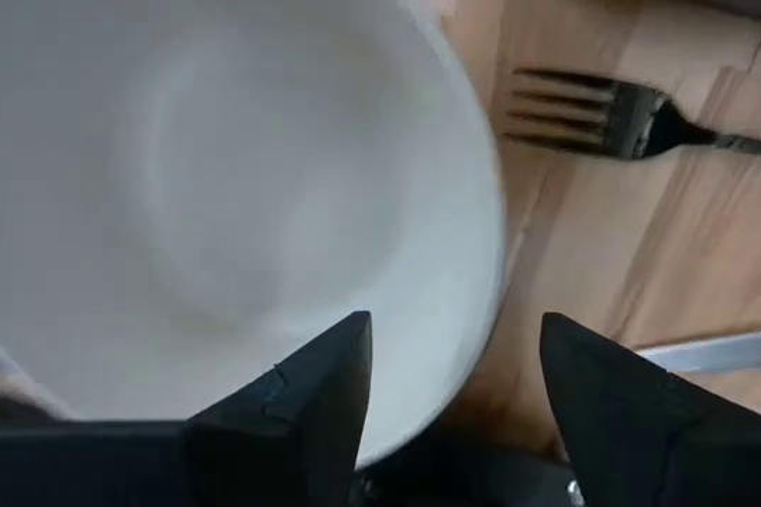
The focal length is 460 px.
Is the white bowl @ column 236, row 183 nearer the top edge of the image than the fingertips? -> yes
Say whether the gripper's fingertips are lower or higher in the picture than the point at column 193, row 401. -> higher
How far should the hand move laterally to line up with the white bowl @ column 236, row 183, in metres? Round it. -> left 0.08 metres
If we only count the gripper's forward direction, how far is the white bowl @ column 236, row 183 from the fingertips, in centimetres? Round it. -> roughly 8 centimetres
